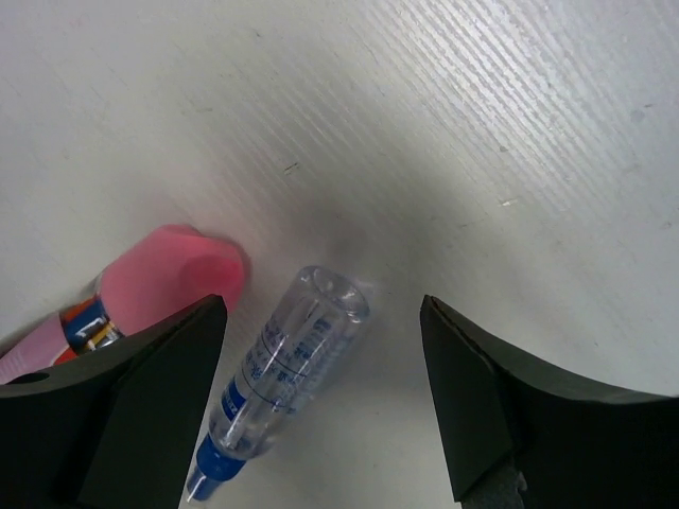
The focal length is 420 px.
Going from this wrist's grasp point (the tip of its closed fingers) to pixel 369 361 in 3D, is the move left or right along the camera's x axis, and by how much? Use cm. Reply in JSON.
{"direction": "right", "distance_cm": 1.9}

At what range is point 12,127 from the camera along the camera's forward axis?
0.17m

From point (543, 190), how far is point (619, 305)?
0.181 feet

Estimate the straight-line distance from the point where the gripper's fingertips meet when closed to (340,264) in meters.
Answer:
0.03

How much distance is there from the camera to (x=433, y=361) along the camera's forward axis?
0.441 feet

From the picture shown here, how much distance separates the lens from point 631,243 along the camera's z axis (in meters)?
0.15

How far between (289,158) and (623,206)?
123 mm

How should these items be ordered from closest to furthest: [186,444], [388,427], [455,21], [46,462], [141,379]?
[46,462] → [141,379] → [186,444] → [455,21] → [388,427]

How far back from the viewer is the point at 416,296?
0.556 ft

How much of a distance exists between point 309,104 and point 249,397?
0.374 feet

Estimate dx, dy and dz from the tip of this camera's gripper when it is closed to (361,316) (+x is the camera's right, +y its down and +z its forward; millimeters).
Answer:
(15, 5, 14)

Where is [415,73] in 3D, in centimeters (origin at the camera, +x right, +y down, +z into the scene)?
(2.6, -6.5, 14.4)

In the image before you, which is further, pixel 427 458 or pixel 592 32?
pixel 427 458

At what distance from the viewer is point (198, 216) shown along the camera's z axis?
0.17 meters

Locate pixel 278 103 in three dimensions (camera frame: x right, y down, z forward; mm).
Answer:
(-23, -59, 155)

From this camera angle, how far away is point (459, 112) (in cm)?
14.6

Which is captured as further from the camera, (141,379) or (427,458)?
(427,458)

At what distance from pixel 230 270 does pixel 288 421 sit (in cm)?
7.0

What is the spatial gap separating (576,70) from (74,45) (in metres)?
0.18

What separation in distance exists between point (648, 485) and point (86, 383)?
8.4 centimetres

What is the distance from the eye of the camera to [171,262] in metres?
0.14

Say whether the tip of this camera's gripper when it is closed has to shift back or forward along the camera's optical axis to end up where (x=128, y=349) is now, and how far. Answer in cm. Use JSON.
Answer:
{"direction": "back", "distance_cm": 5.5}

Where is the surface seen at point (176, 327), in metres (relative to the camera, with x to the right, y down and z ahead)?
(-0.044, 0.018, 0.112)

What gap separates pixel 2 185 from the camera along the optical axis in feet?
0.60

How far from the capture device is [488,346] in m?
0.10

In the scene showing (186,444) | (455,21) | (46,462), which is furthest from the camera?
(455,21)

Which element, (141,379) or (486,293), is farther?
(486,293)
